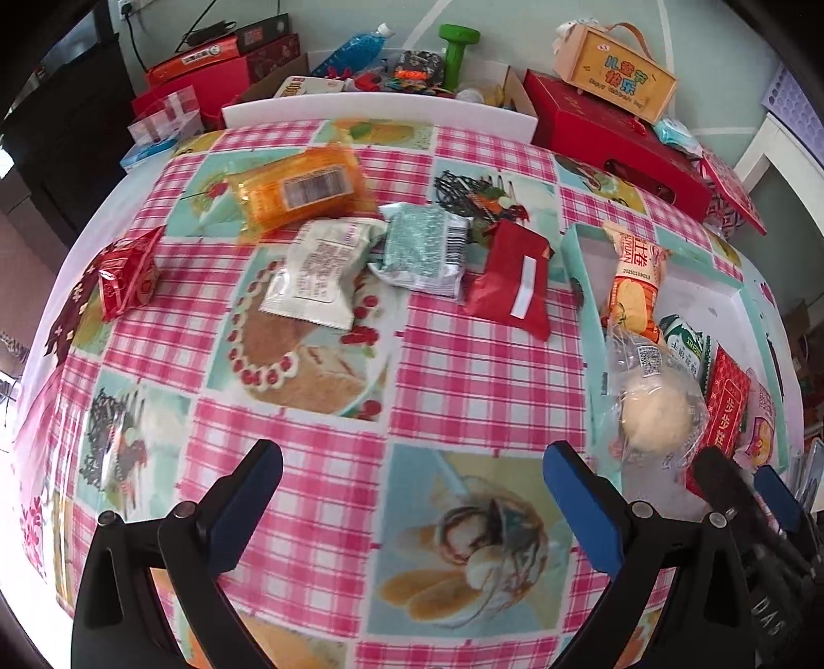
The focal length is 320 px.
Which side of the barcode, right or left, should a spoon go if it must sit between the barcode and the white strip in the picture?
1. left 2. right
2. right
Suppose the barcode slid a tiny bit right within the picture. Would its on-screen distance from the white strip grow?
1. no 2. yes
1. no
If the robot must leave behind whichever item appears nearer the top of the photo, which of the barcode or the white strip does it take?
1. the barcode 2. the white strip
2. the white strip
